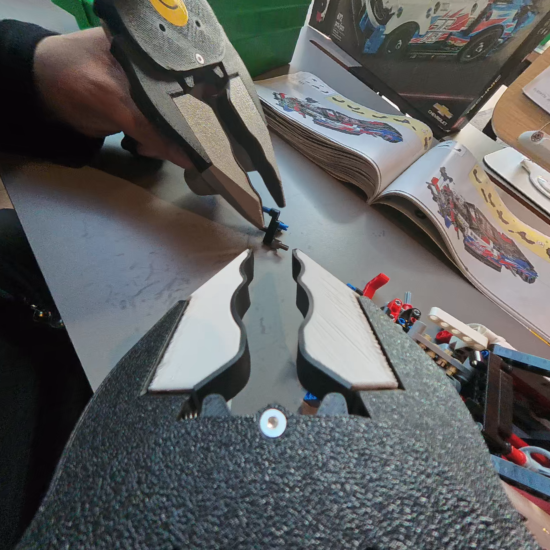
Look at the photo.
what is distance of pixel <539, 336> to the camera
0.237 m

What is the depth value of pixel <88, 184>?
0.199 m

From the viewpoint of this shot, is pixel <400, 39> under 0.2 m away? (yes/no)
no

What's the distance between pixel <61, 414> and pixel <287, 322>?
0.156 m

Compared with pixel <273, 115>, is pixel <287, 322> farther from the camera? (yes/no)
no

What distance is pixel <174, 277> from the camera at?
0.176 m

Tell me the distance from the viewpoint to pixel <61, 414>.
0.144 m

